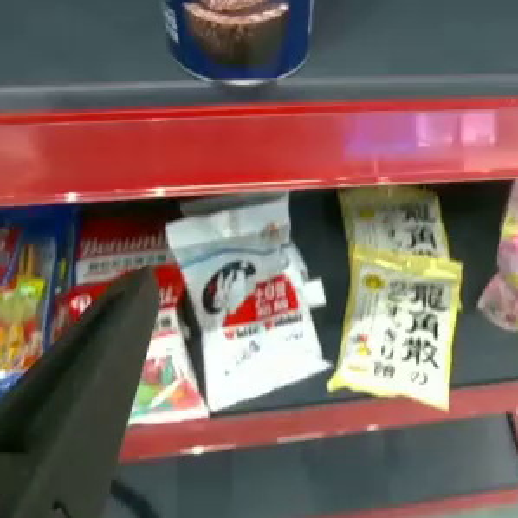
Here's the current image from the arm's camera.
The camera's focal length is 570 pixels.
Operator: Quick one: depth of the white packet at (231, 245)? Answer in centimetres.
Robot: about 64.7 cm
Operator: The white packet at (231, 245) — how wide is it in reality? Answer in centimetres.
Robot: about 11.9 cm
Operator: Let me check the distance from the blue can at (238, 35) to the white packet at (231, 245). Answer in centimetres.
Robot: about 42.7 cm
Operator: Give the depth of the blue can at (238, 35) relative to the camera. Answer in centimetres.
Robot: about 22.9 cm
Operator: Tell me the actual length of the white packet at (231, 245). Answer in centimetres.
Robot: about 20.8 cm
